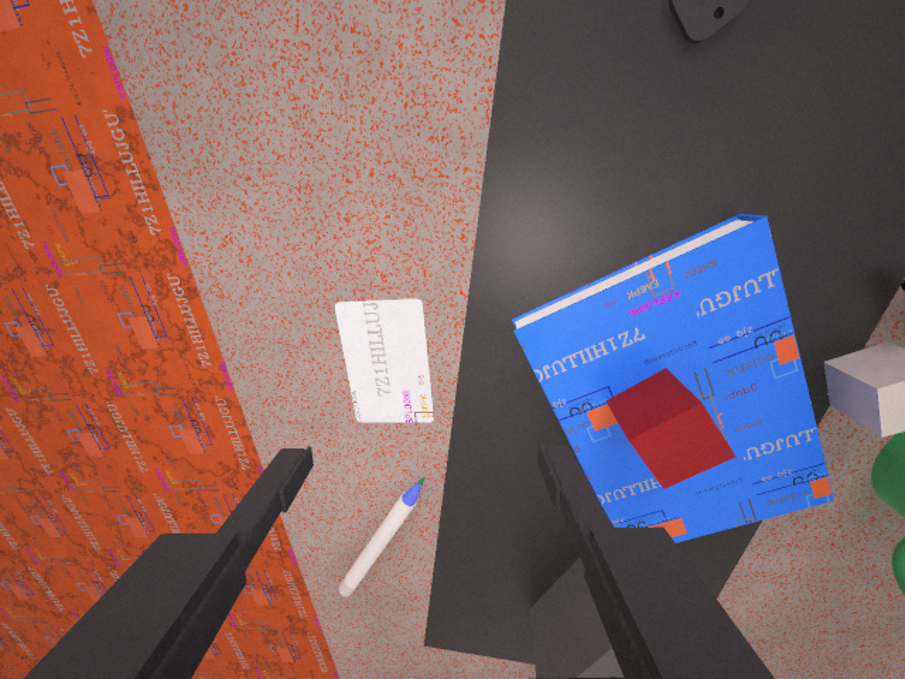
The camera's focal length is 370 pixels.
- the book left-right relation to gripper: right
- alignment offset from the tool axis to the marker: 4 centimeters left / 13 centimeters down
- remaining stroke from the gripper tips to the block at <870, 388>: 3 centimeters
- hand lateral shift for the block at <870, 388>: 22 centimeters right
- fingertips to the block at <570, 631>: 21 centimeters
